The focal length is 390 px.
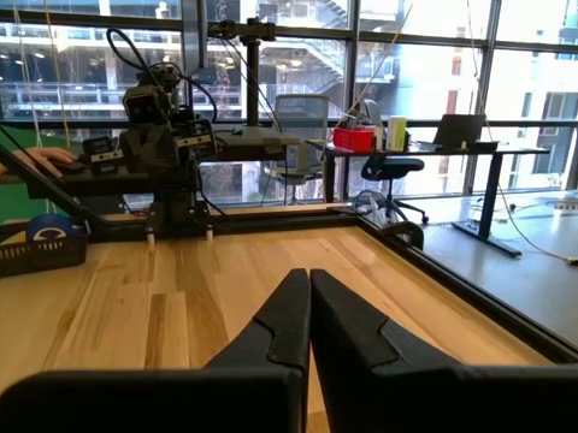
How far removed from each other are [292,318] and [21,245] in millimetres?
614

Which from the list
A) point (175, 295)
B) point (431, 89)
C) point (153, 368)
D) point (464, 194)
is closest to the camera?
point (153, 368)

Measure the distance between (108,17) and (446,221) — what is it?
3.263 meters

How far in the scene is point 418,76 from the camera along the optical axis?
381.5 centimetres

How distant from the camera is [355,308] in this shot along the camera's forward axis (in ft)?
0.263

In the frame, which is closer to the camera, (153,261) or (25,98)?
(153,261)

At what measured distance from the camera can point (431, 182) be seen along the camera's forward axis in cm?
404.8

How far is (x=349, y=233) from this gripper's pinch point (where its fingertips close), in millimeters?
682

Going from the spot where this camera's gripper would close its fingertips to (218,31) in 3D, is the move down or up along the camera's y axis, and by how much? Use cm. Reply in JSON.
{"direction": "up", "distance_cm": 65.4}

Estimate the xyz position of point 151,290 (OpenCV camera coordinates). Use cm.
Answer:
(-19.1, 10.3, 53.4)

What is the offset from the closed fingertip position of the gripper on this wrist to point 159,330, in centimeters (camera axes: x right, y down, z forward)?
(-15.7, 11.3, 33.5)

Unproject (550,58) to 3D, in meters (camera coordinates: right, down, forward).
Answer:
(2.765, -1.673, 4.157)

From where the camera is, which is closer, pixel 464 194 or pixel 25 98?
pixel 25 98

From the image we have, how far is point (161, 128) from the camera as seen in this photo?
541mm

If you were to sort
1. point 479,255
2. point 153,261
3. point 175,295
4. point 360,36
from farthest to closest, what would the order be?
point 360,36, point 479,255, point 153,261, point 175,295

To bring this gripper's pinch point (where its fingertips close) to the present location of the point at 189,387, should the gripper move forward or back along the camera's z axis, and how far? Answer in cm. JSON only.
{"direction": "back", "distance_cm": 7.5}

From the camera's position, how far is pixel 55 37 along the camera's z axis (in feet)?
9.665

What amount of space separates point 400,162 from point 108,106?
7.798ft

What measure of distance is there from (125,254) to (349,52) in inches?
135.34

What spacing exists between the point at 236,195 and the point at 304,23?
5.363 ft

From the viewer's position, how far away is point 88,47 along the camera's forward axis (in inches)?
118.80

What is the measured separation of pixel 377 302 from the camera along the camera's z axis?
52.3 centimetres

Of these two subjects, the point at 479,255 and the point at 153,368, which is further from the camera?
the point at 479,255

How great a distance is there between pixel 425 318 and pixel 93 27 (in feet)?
11.217

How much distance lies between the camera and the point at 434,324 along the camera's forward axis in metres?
0.476

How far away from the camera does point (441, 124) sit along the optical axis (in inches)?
106.60

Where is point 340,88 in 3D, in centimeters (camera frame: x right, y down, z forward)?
(48.0, -120.7, 368.0)
